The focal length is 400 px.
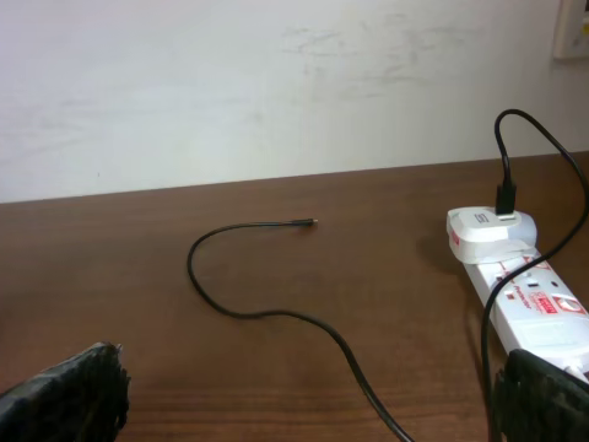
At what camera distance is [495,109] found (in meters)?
0.56

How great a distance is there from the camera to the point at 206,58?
549 millimetres

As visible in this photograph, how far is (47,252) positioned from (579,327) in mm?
572

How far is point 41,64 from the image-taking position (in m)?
0.56

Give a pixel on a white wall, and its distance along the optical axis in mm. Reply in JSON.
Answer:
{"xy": [232, 85], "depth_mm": 566}

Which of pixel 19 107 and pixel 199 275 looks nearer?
pixel 199 275

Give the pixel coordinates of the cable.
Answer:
(292, 316)

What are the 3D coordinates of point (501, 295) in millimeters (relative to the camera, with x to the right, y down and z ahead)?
(164, 59, 307)

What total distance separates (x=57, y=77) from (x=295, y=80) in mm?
335

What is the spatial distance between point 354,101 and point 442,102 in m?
0.13

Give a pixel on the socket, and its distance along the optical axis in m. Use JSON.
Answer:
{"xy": [545, 312], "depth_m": 0.284}

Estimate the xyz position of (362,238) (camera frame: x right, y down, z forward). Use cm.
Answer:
(7.8, 2.0, 44.9)

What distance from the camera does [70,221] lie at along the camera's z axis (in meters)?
0.59

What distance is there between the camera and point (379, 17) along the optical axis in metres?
0.51

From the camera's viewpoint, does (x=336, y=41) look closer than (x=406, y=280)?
No

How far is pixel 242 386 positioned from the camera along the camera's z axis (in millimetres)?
298

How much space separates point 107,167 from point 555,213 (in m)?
0.63

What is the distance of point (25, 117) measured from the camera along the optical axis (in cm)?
60.4

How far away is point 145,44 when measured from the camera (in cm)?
54.5

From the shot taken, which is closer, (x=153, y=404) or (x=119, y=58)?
(x=153, y=404)
